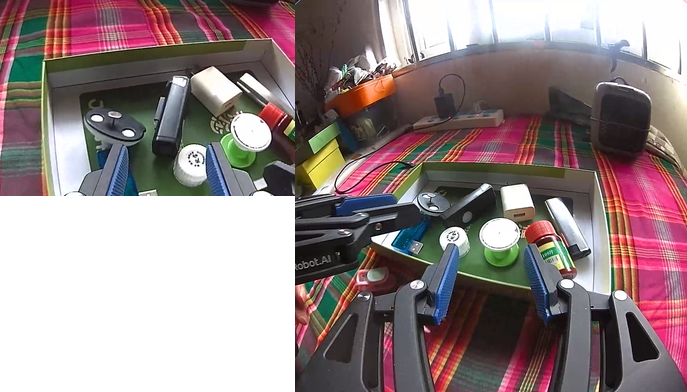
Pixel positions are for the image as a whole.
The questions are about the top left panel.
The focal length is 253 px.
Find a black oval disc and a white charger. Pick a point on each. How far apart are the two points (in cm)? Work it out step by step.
Black oval disc: at (114, 124), depth ≈ 18.2 cm
White charger: at (217, 92), depth ≈ 21.9 cm
Offset across the image ≈ 8.6 cm
Depth offset = 21.9 - 18.2 = 3.7 cm
Straight-line distance = √(offset across the image² + depth offset²) = √(8.6² + 3.7²) = 9.4 cm
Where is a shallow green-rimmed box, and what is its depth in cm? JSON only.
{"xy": [157, 52], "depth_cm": 23.1}
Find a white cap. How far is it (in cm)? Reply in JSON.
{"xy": [192, 165], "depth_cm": 17.0}
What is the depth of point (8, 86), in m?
0.211
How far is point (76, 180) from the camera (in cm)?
16.6
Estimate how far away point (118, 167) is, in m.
0.100
